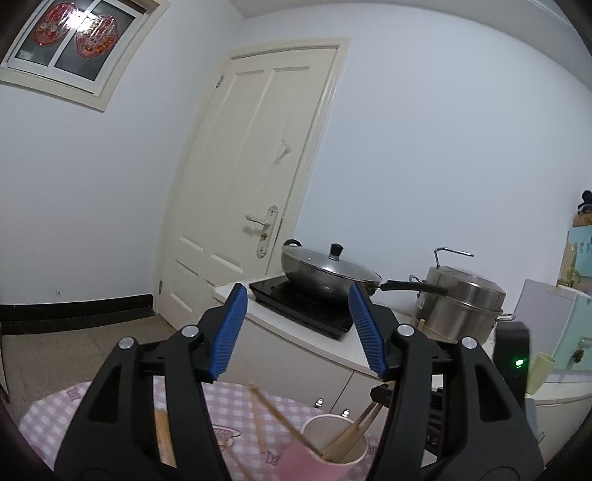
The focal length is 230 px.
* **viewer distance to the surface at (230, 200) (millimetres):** 1184
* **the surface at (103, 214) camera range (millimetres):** 993
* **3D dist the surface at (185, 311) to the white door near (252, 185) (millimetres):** 926
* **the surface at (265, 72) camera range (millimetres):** 1180
